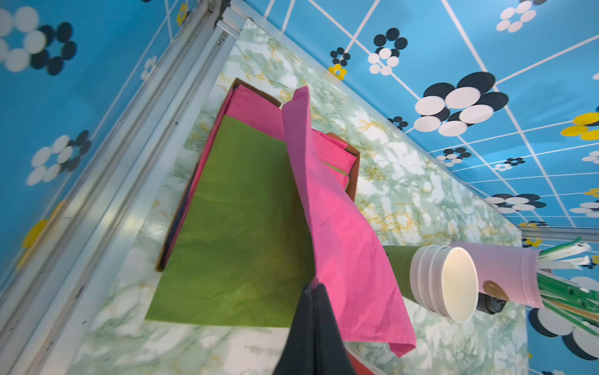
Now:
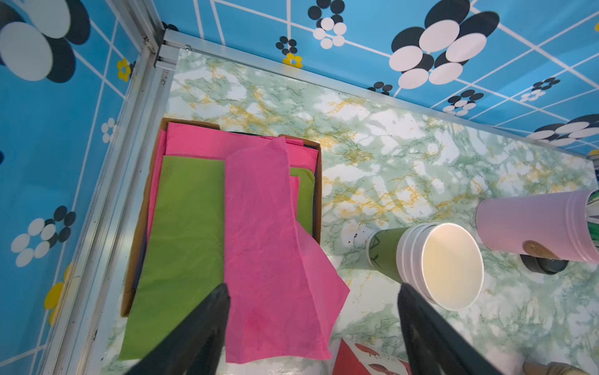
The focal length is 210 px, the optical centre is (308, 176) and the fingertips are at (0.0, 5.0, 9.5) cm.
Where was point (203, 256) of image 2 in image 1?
[246, 227]
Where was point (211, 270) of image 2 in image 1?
[252, 243]
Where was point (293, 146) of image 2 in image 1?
[336, 147]
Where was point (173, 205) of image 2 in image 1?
[223, 167]
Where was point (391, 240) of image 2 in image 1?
[403, 254]
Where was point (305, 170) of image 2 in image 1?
[343, 172]
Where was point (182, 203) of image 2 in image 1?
[233, 169]
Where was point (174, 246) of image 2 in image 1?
[218, 209]
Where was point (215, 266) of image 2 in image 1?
[256, 240]
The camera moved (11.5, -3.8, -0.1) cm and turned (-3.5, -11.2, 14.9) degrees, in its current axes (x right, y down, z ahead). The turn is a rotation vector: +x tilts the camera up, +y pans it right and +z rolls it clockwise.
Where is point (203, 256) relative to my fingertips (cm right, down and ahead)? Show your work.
Match in image 1: (246, 227)
Lens distortion: small
Without the rotation = (246, 227) rotated by (3.5, 11.2, -14.9) degrees = (302, 221)
Shift in x = 302 − 203 = 99 px
Pixels from centre = 302 − 308 = -6 px
Depth = (focal length × move right − pixels from centre × move ahead) / shift = (210 × 11.5 − (-6) × (-0.1)) / 99 = (2415 − 0.6) / 99 = 2414.4 / 99 = 24.4 cm
Right of the camera ≈ -12.3 cm
Down from the camera ≈ 8.8 cm
Offset = (right, down, depth) − fingertips = (-12.3, 8.8, 24.4) − (0.0, 5.0, 9.5) = (-12.3, 3.8, 14.9) cm
If I closed now, would that point be between the fingertips? no
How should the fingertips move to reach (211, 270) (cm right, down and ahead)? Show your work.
Match in image 1: (252, 243)
Lens distortion: small
Without the rotation = (252, 243) rotated by (3.5, 11.2, -14.9) degrees = (311, 234)
Shift in x = 311 − 211 = 100 px
Pixels from centre = 311 − 308 = 3 px
Depth = (focal length × move right − pixels from centre × move ahead) / shift = (210 × 11.5 − 3 × (-0.1)) / 100 = (2415 − (-0.3)) / 100 = 2415.3 / 100 = 24.2 cm
Right of the camera ≈ -11.3 cm
Down from the camera ≈ 10.2 cm
Offset = (right, down, depth) − fingertips = (-11.3, 10.2, 24.2) − (0.0, 5.0, 9.5) = (-11.3, 5.2, 14.7) cm
If I closed now, would that point be between the fingertips? no
